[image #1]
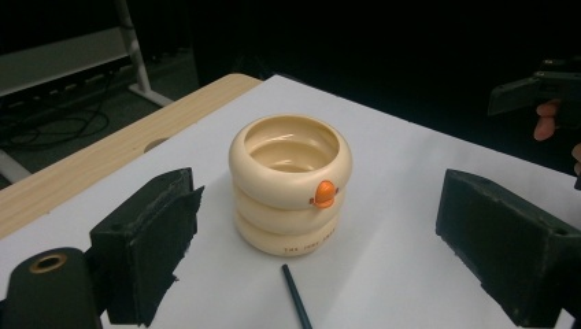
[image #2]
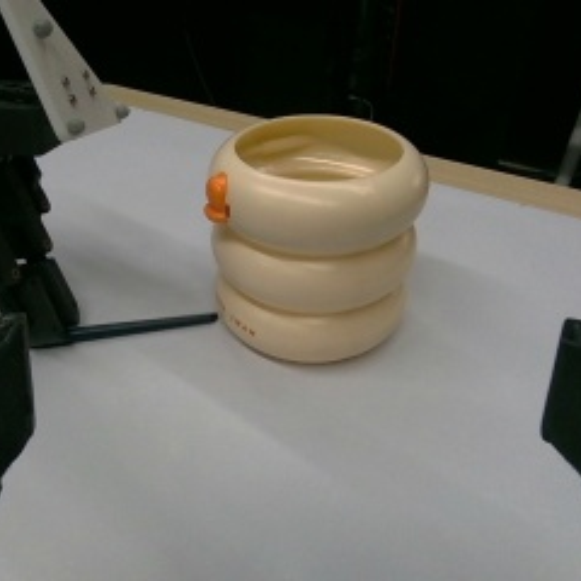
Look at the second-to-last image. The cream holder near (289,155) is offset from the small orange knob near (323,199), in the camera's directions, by 25 mm to the left, 34 mm up and 68 mm forward.
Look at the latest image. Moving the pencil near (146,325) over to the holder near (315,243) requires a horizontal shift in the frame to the right.
